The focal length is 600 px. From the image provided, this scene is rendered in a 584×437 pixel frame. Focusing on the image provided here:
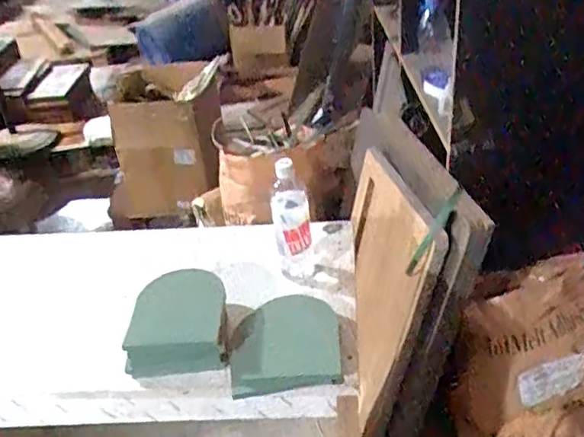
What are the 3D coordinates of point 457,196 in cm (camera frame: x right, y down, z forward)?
(33.2, -4.5, 119.8)

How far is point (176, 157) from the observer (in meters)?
2.342

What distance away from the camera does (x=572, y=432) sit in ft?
4.706

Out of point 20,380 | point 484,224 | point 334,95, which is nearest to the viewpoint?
point 484,224

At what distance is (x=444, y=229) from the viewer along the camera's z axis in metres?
1.199

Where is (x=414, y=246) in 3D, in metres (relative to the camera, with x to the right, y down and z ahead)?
(0.260, 0.059, 1.270)

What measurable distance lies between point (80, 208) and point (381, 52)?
5.322ft

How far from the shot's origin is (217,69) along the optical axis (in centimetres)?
241.5

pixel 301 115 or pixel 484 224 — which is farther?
pixel 301 115

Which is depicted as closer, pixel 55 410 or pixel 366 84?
pixel 55 410

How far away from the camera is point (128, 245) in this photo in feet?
4.155

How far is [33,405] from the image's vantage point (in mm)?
1267

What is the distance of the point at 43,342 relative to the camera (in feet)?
4.346

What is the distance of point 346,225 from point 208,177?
158.0 centimetres

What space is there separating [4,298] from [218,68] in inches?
54.73

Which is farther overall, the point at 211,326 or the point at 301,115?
the point at 301,115

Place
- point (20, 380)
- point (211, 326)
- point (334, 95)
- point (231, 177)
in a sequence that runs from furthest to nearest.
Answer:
1. point (334, 95)
2. point (231, 177)
3. point (20, 380)
4. point (211, 326)

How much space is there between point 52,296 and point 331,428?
0.829 meters

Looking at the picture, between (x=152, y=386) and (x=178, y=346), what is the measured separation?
7.6 centimetres

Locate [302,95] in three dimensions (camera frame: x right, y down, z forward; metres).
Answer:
(0.039, -0.467, 2.266)

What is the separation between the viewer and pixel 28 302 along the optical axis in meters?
1.318

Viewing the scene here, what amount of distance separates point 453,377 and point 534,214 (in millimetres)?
430

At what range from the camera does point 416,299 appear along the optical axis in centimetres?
130.8
